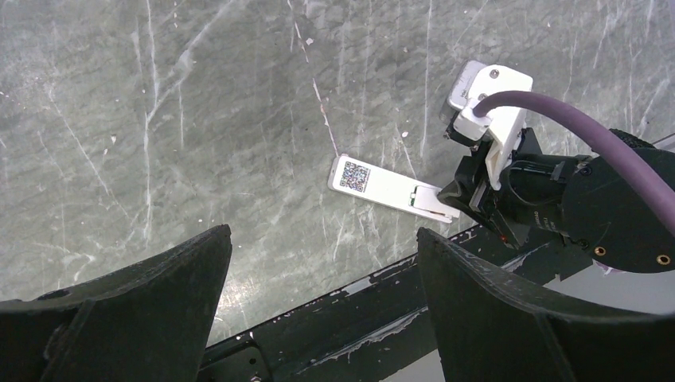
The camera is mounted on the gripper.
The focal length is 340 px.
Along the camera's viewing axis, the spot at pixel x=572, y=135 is 47.2 cm out.
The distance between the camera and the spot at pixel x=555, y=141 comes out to 46.2 cm.
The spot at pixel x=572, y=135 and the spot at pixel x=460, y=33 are 22.1 cm apart.
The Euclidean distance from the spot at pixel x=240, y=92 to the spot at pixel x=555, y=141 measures 41.3 cm.
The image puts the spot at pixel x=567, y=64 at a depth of 46.5 cm.
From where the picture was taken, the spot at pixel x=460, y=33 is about 40.8 cm away.
